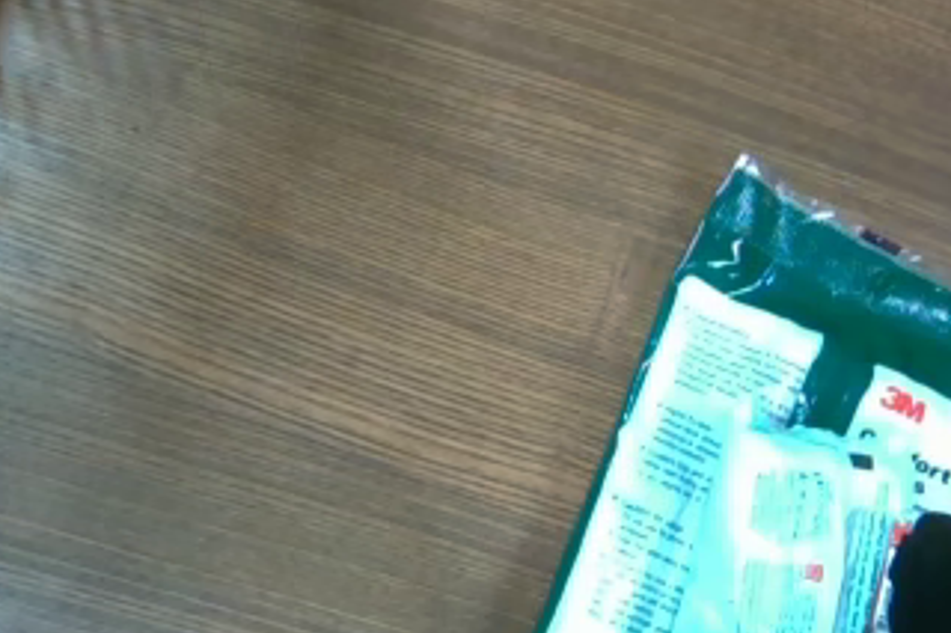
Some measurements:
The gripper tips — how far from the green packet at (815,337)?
~270 millimetres
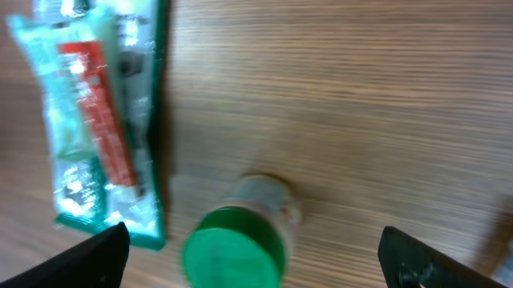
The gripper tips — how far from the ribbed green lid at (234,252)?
~63 millimetres
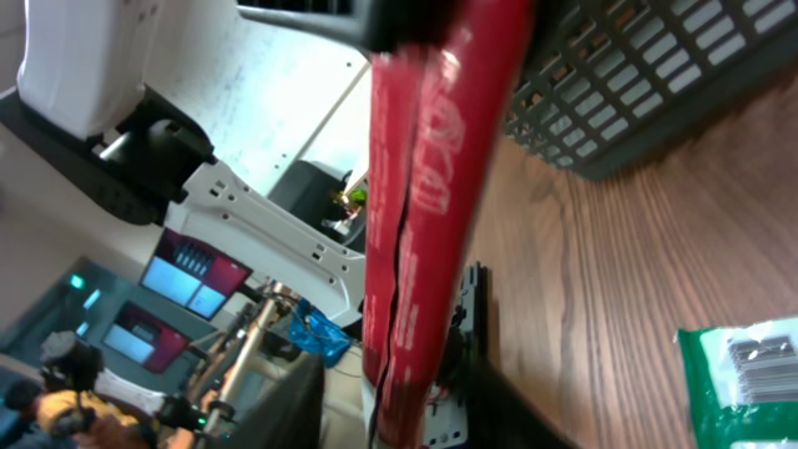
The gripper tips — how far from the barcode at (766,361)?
~267 millimetres
